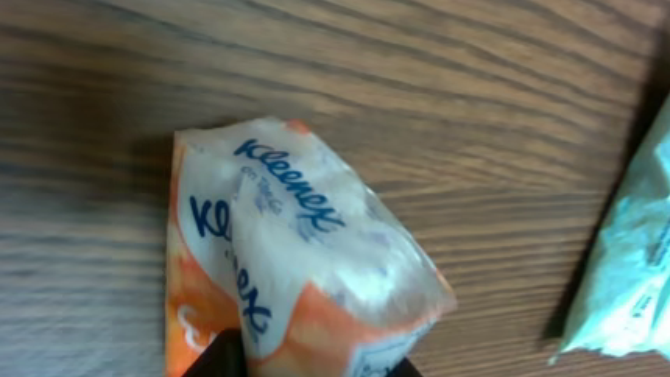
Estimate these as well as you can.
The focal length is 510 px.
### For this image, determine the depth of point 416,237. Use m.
0.158 metres

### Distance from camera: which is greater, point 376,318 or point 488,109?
Point 488,109

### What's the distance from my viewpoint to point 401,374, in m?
0.075 metres

